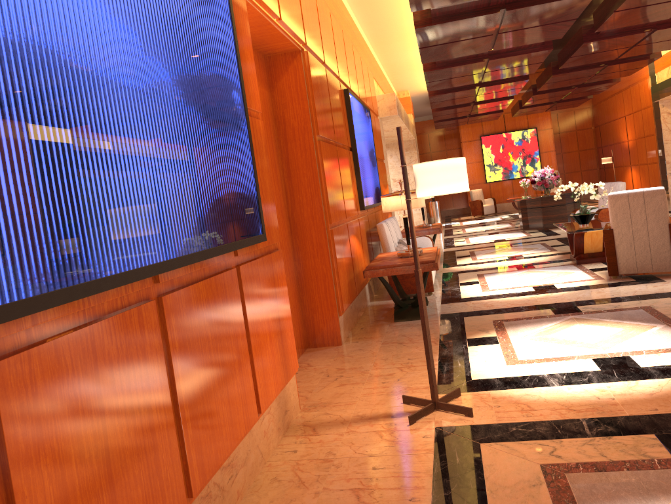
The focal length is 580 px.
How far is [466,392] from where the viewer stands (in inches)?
142

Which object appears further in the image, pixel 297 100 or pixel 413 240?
pixel 297 100

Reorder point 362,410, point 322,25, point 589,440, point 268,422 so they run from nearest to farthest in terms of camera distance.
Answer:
1. point 589,440
2. point 268,422
3. point 362,410
4. point 322,25

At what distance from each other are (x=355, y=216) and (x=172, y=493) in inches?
192

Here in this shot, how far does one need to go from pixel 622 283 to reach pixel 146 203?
18.5 ft

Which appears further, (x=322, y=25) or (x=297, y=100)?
(x=322, y=25)

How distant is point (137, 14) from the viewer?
2076 mm

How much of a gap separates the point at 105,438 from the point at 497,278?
21.2 feet

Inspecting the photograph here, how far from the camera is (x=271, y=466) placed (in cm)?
296

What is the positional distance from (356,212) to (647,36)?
6692mm

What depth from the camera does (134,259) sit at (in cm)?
185

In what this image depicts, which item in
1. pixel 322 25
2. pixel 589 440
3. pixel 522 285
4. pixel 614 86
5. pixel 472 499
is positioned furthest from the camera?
pixel 614 86

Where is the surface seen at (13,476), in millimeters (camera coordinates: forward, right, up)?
(1328, -737, -566)

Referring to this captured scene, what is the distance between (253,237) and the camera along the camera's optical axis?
2959mm

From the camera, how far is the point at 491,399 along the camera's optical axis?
3.45m

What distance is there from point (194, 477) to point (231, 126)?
1.59 metres

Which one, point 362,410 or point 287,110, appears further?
point 287,110

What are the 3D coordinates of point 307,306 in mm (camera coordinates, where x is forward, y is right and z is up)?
(5244, -252, -704)

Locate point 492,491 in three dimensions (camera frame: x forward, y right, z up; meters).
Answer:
(2.43, 0.66, -1.10)

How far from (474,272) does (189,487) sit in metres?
6.64

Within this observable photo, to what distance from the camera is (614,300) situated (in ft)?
17.8

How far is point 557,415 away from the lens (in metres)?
3.08

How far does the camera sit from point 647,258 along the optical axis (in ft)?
20.4
